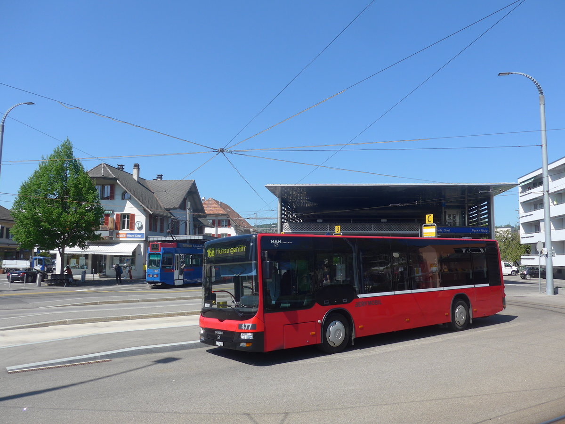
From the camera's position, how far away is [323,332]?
377 inches

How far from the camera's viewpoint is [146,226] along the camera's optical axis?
161ft

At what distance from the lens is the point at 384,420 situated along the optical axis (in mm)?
5453

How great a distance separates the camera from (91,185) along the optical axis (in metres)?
40.6

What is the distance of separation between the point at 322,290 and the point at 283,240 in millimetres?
1370

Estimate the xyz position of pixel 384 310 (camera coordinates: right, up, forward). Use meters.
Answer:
(2.37, -2.28, 10.77)

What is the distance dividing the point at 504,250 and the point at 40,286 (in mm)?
64663

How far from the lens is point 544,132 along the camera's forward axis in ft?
80.8

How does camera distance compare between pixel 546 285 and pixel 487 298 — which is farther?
pixel 546 285

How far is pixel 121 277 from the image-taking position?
149 ft

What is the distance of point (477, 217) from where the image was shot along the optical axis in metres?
45.2

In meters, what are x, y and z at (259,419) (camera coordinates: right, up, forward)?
(-0.27, -2.45, 5.52)

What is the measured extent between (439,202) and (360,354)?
1477 inches

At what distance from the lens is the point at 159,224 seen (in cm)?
5269

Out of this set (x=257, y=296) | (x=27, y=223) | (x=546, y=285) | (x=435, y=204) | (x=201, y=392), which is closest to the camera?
(x=201, y=392)

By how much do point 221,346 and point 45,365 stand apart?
3.19 metres

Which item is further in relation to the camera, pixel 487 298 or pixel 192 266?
pixel 192 266

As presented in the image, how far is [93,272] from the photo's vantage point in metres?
50.4

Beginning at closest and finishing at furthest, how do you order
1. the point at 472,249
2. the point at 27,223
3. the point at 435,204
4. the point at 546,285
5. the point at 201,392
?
1. the point at 201,392
2. the point at 472,249
3. the point at 546,285
4. the point at 27,223
5. the point at 435,204

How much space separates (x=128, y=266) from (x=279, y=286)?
41.7 meters

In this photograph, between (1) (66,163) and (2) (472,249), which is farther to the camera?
(1) (66,163)

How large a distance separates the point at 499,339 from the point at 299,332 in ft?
17.3

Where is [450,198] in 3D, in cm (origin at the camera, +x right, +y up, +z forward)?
(1516, 121, 4206)
